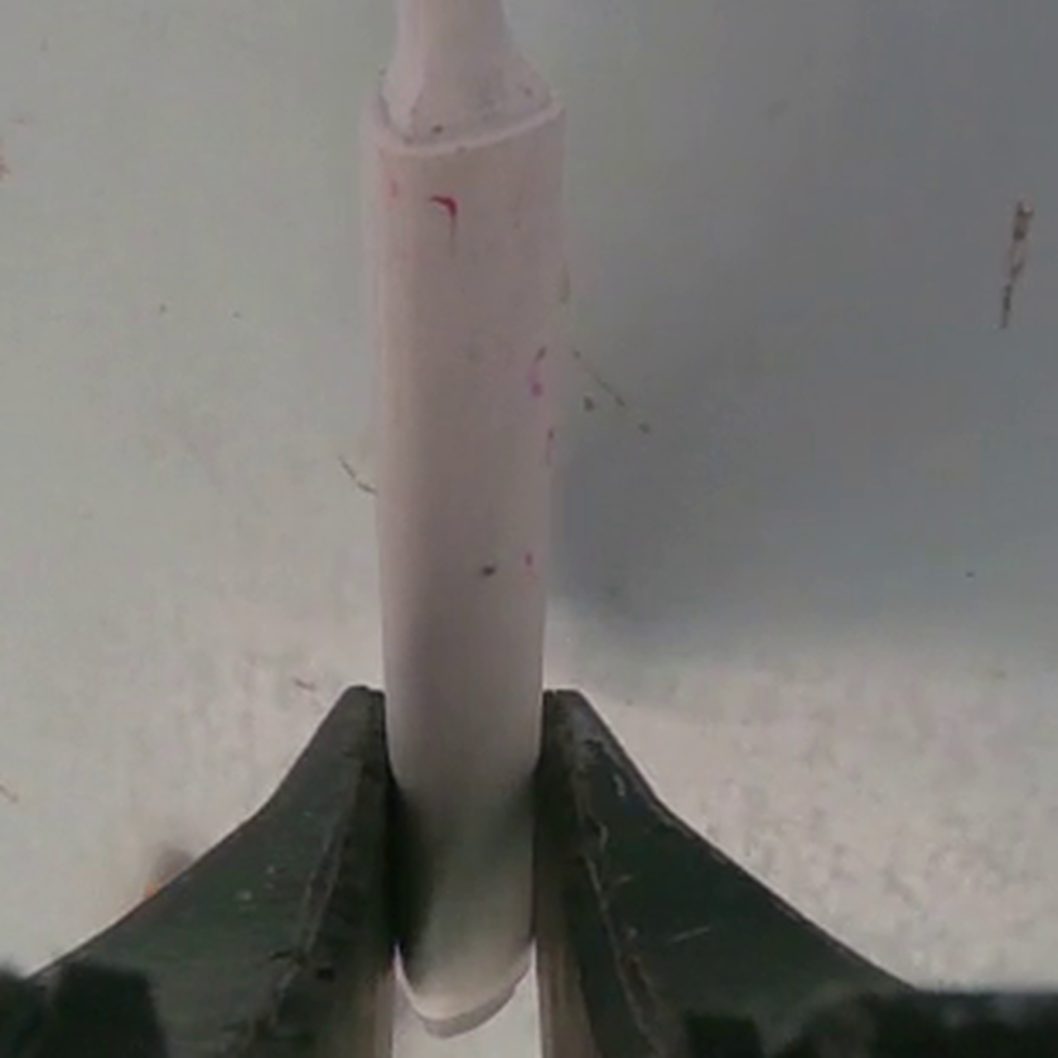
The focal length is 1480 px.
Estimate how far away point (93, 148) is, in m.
0.15
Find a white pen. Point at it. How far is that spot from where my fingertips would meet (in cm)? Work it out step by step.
Where the fingertips would meet: at (465, 721), depth ~ 14.9 cm
White pen: at (465, 117), depth ~ 8.3 cm
Forward = object depth - fingertip depth = 8.3 - 14.9 = -6.6 cm
Right of the fingertips ~ 0.0 cm
Down from the fingertips ~ -4.2 cm
Straight-line distance = sqrt(forward**2 + right**2 + down**2) = sqrt((-6.6)**2 + 0.0**2 + (-4.2)**2) = 7.8 cm
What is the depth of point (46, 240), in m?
0.16
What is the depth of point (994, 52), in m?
0.12
